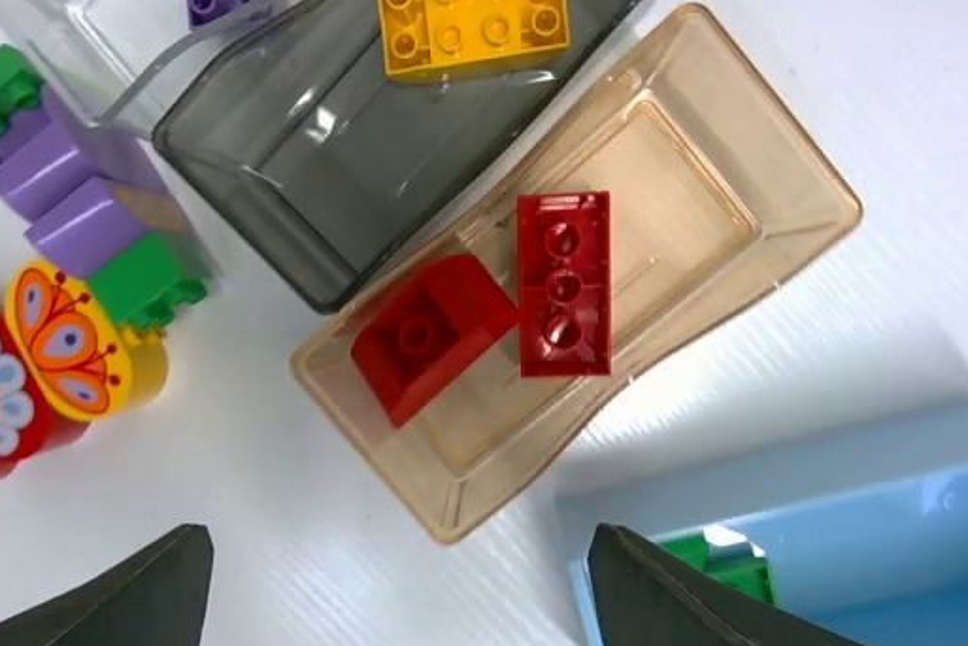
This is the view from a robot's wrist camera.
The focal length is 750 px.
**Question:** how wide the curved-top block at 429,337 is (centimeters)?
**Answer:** It measures about 3.8 centimeters.

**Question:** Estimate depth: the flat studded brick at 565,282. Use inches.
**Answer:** The flat studded brick at 565,282 sits about 10.4 inches away.

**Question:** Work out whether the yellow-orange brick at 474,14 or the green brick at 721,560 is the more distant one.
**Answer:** The green brick sits farther back.

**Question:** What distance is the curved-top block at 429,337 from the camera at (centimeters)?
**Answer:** The camera is 26.4 centimeters from the curved-top block at 429,337.

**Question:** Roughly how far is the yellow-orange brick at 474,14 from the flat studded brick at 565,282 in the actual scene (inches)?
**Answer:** Somewhere around 3.8 inches.

